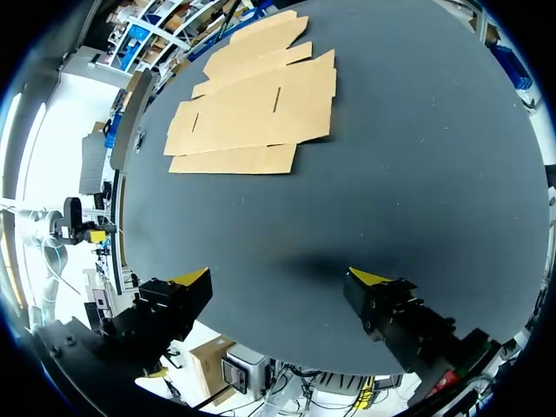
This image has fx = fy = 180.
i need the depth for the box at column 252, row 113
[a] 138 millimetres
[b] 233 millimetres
b
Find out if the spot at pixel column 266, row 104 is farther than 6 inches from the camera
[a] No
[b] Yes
b
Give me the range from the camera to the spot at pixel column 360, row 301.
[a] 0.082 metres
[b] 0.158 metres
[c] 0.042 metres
a
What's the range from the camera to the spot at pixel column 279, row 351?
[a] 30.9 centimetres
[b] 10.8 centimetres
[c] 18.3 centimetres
c
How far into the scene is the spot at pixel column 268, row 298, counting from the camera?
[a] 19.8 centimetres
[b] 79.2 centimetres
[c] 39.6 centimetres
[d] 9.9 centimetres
a
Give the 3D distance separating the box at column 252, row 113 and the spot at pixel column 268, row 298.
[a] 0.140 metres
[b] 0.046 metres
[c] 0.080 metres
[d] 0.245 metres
d
